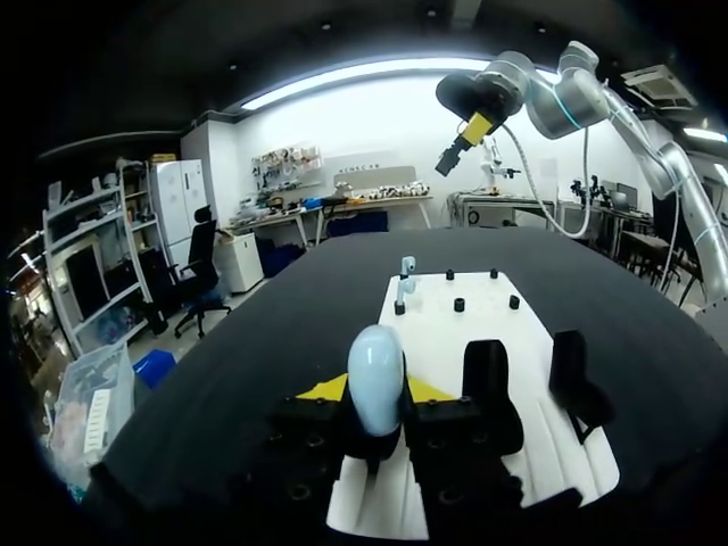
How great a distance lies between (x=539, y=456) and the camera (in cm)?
8.3

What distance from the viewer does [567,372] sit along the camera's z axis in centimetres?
10.2

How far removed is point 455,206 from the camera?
238.5 cm

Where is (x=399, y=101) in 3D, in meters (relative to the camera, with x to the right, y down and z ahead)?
(0.248, -2.399, 2.437)

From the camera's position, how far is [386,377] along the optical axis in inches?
3.44

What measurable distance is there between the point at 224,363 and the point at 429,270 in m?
0.310

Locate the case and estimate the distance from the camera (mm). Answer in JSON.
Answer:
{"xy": [375, 380], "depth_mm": 87}

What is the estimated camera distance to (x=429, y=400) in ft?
0.270

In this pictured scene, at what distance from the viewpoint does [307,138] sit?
2.750 metres

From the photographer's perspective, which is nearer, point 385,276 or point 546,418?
point 546,418

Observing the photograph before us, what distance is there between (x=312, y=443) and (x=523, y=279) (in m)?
0.333

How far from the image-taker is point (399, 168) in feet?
9.032

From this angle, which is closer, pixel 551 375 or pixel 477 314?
pixel 551 375

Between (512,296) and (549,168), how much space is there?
116.03 inches

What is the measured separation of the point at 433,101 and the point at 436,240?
2980mm

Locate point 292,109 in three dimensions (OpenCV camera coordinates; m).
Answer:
(-1.265, -2.546, 2.596)

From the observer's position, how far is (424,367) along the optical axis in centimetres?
16.9

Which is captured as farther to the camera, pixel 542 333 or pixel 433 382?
pixel 542 333
